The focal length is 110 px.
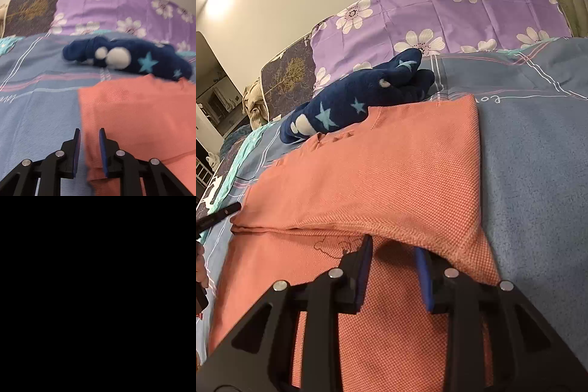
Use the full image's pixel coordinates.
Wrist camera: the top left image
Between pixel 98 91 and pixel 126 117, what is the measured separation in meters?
0.07

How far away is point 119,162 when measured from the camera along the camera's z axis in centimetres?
7.3

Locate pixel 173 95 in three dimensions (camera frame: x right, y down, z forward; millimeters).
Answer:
(171, -8, 215)

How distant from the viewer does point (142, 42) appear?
0.27 m

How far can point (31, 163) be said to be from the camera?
0.06 meters

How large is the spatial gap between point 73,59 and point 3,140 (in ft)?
0.88

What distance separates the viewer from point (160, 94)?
21.4 cm

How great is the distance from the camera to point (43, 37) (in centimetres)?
47.2

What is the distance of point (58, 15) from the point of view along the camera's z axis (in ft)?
2.21

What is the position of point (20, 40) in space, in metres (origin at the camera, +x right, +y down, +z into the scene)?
(-0.353, -0.271, 0.386)

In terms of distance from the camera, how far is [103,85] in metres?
0.21

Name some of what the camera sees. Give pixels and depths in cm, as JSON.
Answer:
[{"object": "dark tree-print pillow", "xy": [29, 14], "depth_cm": 62.2}, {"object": "blue plaid bedspread", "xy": [18, 121], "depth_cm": 16.5}, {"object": "orange knit garment", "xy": [147, 116], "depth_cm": 17.5}]

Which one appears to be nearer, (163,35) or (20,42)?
(20,42)

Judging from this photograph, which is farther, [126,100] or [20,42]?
[20,42]

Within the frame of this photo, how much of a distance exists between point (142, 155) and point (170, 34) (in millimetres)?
1088

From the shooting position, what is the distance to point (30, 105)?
18.9 cm

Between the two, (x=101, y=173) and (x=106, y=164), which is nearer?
(x=106, y=164)

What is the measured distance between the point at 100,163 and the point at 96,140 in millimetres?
30
